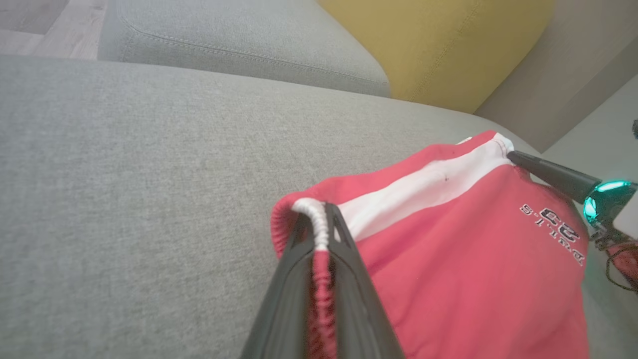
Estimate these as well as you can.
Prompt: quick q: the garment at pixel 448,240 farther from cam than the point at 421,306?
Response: Yep.

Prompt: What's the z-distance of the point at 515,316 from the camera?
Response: 120 mm.

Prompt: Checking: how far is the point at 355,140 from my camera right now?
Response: 222 mm.

